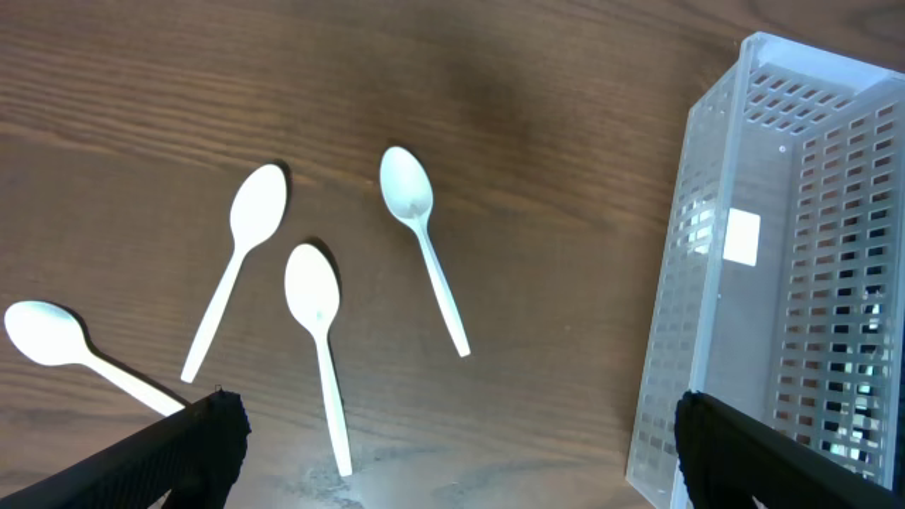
(1) Left or right of the claw is the white plastic spoon near [259, 204]?
Solution: Looks like left.
(2) How far must I translate sideways so my jaws align with the white perforated container near [778, 324] (inches)?
Solution: For the white perforated container near [778, 324]: 10.4 inches right.
(3) Give the along-axis distance from the fingertip plane to the white perforated container near [778, 324]. (Unit: inches)
Solution: About 9.5 inches along the axis.
(4) what's the forward distance to the white plastic spoon near [259, 204] from the fingertips along the tool axis
(Unit: inches)
Solution: Close to 10.1 inches.
